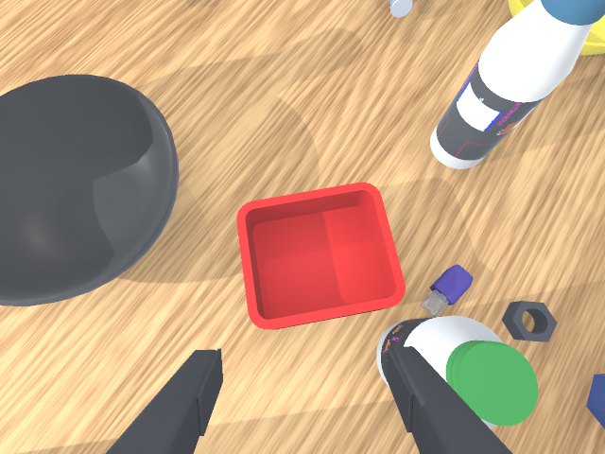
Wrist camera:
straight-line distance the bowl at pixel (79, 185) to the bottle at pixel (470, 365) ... 29.8 centimetres.
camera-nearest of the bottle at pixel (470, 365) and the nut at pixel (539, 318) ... The bottle.
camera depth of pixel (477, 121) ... 21.8 centimetres.
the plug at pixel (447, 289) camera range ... 23.2 centimetres.
